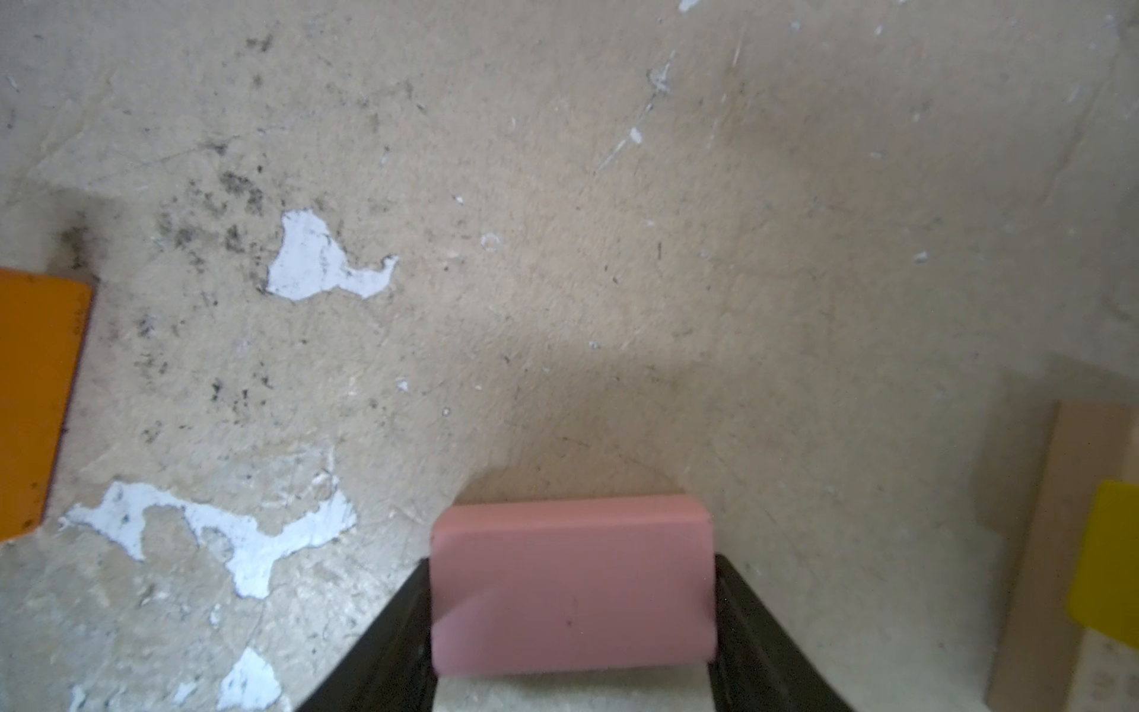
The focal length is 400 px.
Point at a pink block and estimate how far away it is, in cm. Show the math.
Location: (571, 584)
Endpoints: (431, 592), (714, 578)
Apparent size = sqrt((714 - 431)^2 + (592 - 578)^2) = 283 px
Real size: about 5.8 cm
Distance from the camera = focal length * real size / apparent size = 400 * 5.8 / 283 = 8.2 cm
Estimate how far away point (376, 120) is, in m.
0.101
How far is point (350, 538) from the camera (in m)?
0.099
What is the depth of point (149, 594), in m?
0.097
